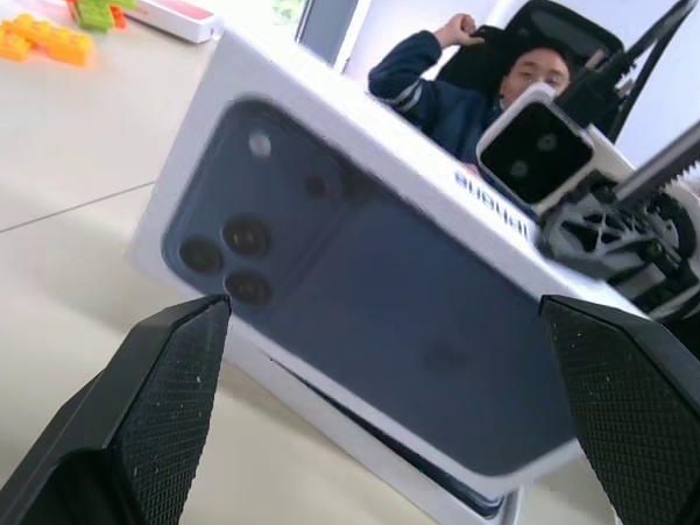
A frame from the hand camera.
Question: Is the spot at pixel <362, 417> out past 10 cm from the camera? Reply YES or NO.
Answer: YES.

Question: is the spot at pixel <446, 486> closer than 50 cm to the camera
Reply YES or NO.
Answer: YES.

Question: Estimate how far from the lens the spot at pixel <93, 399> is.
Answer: Around 6.2 cm.

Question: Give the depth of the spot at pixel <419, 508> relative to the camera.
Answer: 22.5 cm.

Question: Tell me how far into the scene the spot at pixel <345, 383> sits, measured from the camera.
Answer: Somewhere near 19.3 cm.

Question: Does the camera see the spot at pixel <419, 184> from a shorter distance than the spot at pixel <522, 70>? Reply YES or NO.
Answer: YES.

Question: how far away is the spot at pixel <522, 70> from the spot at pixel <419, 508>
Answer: roughly 110.7 cm

